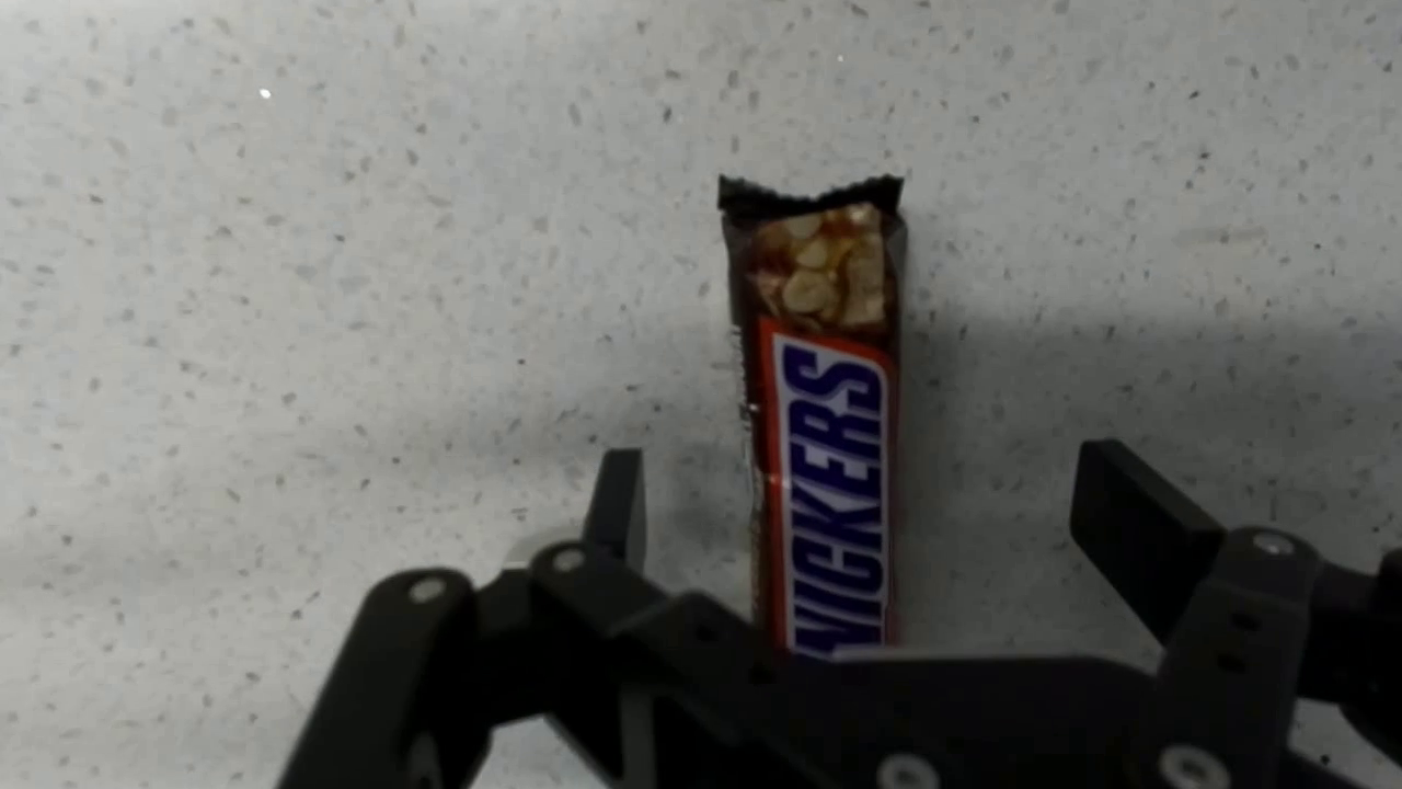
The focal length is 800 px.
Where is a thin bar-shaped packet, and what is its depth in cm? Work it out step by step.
Location: (815, 248)
Endpoints: (742, 418), (897, 417)
Size in the image = sqrt((897 - 742)^2 + (418 - 417)^2) = 155 px
True size ≈ 2.9 cm
Depth = focal length * true size / size in the image = 800 * 2.9 / 155 = 15.0 cm
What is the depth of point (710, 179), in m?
0.16
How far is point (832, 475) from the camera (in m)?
0.15
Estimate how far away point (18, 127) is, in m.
0.15
